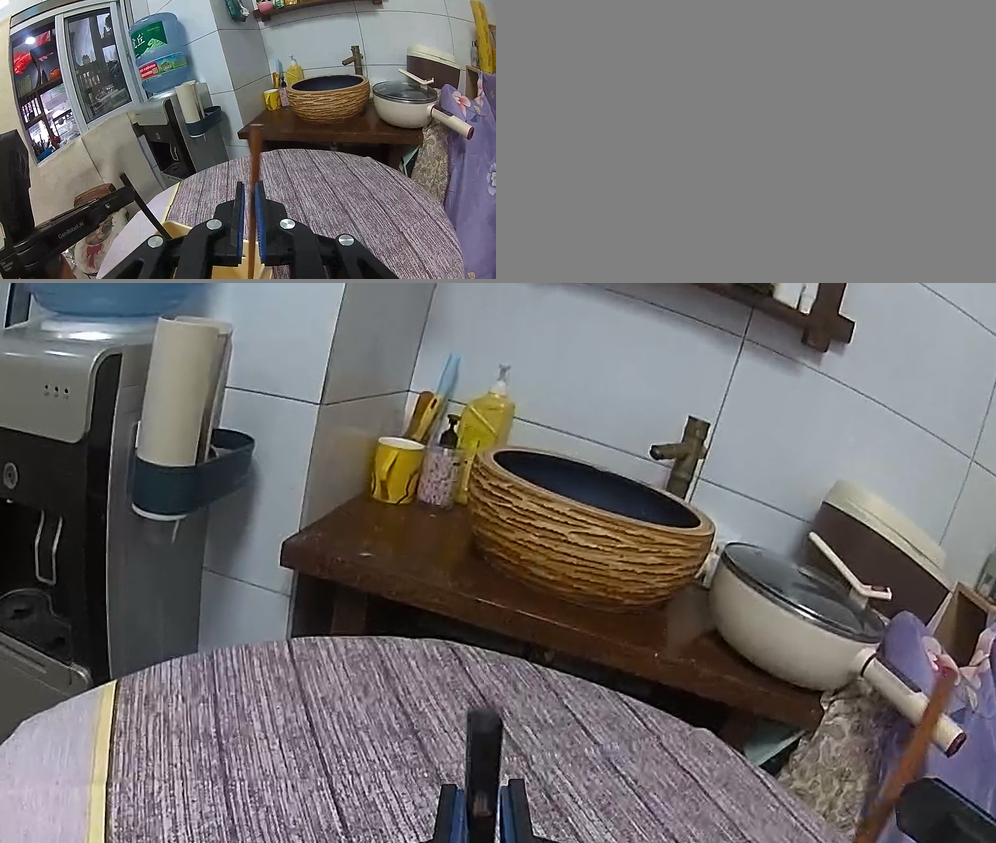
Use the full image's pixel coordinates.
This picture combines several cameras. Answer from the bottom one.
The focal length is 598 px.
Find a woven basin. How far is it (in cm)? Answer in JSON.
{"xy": [591, 546], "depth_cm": 73.5}
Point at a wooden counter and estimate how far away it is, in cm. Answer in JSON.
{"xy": [480, 587], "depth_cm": 78.9}
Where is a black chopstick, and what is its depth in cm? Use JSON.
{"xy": [480, 771], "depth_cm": 11.5}
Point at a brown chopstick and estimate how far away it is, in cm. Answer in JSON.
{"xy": [882, 800], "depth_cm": 15.4}
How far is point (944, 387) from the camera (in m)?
0.865
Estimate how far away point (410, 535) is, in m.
0.895
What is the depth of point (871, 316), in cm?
84.7
